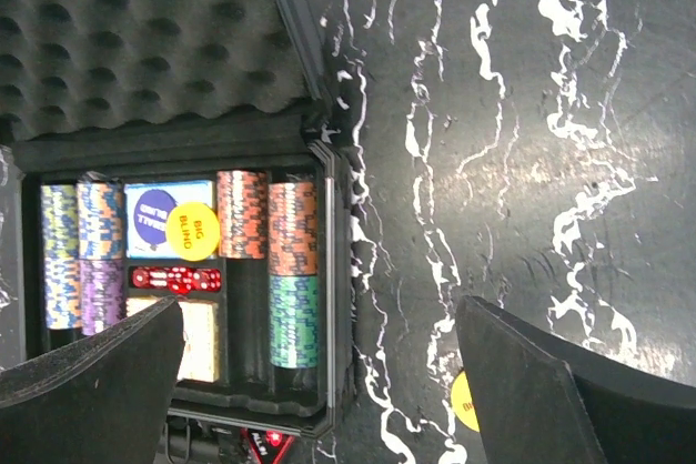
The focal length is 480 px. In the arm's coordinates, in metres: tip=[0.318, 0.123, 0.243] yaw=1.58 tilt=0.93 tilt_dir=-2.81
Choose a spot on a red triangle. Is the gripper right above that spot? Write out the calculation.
Red triangle: pixel (270, 450)
Going straight down, the gripper lands at: (432, 262)
Offset right in the picture ≈ -0.137 m
Offset up in the picture ≈ -0.163 m
Picture right, in the arm's axes = (cos(yaw), sin(yaw)) = (cos(1.58), sin(1.58)) = (-0.009, 1.000)
Picture up, in the arm's axes = (-sin(yaw), cos(yaw)) = (-1.000, -0.009)
Move = offset right × picture right + offset up × picture up = -0.137 × (-0.009, 1.000) + (-0.163) × (-1.000, -0.009) = (0.164, -0.136) m
Target = tip + move = (0.318, 0.123) + (0.164, -0.136) = (0.482, -0.013) m
Length of the move = √(0.164² + (-0.136)²) = 0.213 m
Lined up (within 0.02 m)? 0.213 ≥ 0.02, so no
